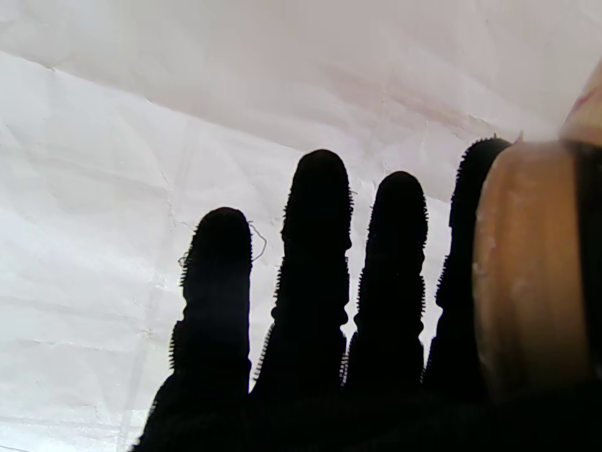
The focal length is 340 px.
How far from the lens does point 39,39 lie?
0.211 meters

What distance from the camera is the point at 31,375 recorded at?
0.897 ft

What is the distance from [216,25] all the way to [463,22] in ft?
0.594

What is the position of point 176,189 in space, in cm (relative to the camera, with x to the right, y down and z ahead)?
(-8.4, -2.5, 24.8)

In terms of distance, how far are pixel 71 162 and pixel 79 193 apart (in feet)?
0.066

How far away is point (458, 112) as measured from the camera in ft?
0.874

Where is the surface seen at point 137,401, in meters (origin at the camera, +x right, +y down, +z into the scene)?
(-0.130, 0.141, 0.294)

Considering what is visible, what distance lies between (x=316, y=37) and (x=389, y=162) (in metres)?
0.104

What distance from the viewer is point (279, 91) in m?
0.237

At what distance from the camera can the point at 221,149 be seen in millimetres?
244

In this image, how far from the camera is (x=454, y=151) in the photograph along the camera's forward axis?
27.6cm

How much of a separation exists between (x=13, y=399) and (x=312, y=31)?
339 mm

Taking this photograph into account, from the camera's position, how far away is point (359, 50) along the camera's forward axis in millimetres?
237

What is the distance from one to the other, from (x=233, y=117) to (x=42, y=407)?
0.853 ft

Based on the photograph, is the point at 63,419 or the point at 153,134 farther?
the point at 63,419

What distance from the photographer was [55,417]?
0.939ft

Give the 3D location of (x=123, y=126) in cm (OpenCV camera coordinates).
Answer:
(-11.1, -6.3, 23.1)

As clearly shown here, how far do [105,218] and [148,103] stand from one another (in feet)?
0.270

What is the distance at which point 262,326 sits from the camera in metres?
0.292
